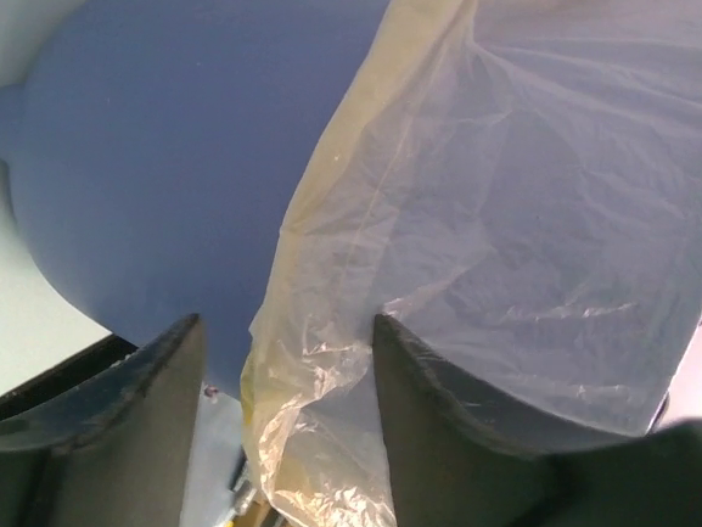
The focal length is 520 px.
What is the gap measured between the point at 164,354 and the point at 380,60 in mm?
90

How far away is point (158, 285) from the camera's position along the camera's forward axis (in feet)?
0.647

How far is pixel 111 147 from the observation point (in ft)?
0.647

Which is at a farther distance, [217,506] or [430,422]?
[217,506]

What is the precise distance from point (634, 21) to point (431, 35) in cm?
6.2

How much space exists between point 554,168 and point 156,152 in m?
0.136

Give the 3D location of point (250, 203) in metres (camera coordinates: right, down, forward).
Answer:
(-0.035, -0.021, 0.178)

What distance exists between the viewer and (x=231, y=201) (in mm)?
180

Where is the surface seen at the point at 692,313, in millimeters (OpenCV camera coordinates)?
(89, 13, 148)

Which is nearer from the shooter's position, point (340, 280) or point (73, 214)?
point (340, 280)

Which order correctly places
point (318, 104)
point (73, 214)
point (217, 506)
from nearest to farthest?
1. point (318, 104)
2. point (73, 214)
3. point (217, 506)

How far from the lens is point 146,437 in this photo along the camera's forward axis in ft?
0.286

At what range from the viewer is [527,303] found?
0.488ft

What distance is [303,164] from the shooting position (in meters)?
0.173

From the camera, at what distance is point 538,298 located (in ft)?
0.487

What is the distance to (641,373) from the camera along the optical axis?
150 mm

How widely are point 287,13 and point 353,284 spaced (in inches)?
4.63

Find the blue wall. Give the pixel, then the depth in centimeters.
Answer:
[163,161], 19.0 centimeters
